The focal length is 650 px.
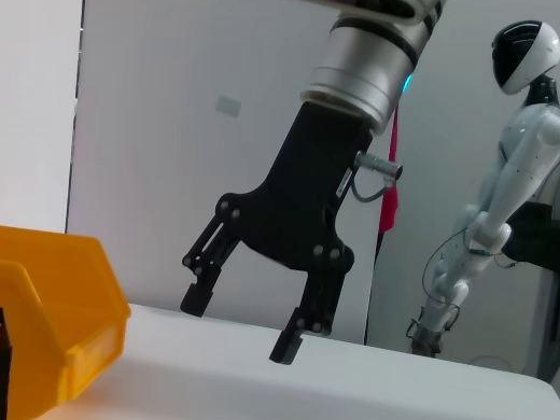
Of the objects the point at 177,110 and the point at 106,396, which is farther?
the point at 177,110

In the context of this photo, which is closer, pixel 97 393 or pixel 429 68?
pixel 97 393

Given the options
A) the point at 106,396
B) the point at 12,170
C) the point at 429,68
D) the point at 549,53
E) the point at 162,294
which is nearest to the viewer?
the point at 106,396

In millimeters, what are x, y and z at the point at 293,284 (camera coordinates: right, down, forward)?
(16, 92, 799)

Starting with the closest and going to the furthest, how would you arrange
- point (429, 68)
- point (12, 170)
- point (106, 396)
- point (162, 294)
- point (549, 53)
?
point (106, 396), point (12, 170), point (162, 294), point (549, 53), point (429, 68)

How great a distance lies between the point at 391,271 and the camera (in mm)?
2243

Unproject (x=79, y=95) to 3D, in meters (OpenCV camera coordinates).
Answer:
(-0.249, -0.142, 0.819)

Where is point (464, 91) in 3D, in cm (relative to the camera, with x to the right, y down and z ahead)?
(60.0, -38.7, 217.0)

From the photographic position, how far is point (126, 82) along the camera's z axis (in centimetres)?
81.0

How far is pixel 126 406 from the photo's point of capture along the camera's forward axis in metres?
0.503

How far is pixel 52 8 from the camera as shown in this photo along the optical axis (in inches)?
29.44

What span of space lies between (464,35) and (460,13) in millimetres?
70

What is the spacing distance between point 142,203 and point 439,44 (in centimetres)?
161.3

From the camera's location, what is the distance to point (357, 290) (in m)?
0.793

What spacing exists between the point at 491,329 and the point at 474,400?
63.29 inches

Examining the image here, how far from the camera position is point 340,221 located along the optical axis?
791 millimetres

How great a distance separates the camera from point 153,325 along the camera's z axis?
2.378 feet

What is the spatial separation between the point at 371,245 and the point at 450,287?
1136 millimetres

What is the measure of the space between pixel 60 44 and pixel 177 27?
0.136 m

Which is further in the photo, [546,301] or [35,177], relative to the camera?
[546,301]

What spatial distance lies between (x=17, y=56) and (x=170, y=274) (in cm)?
30.5

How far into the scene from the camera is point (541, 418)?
0.595 metres

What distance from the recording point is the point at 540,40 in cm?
186.6
